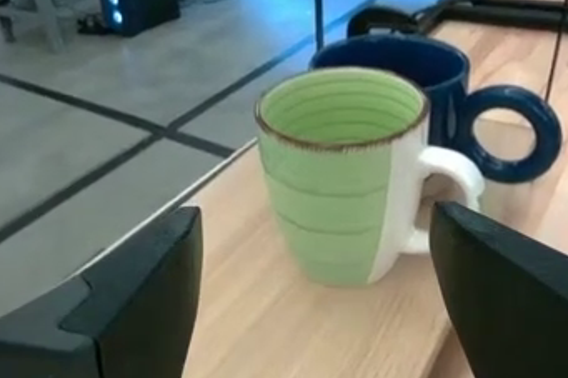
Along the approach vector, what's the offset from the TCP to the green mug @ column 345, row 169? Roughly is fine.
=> about 0.13 m
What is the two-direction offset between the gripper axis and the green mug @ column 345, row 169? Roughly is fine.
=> right 0.03 m, down 0.04 m
